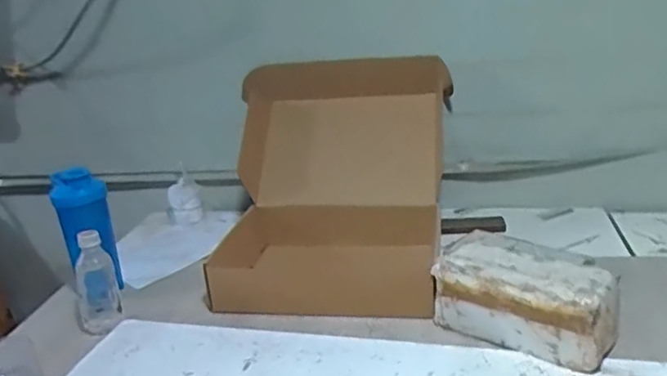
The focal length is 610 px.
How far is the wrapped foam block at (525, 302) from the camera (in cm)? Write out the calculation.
Edge pixels: (432, 266), (618, 326)
True size ≈ 26.4 cm
Size in the image = √((618 - 432)² + (326 - 266)²) = 195 px
Depth = focal length × true size / size in the image = 610 × 26.4 / 195 = 82.6 cm
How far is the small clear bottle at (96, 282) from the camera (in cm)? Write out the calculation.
Edge pixels: (86, 230), (103, 334)
True size ≈ 16.1 cm
Size in the image = √((103 - 86)² + (334 - 230)²) = 105 px
Depth = focal length × true size / size in the image = 610 × 16.1 / 105 = 93.5 cm
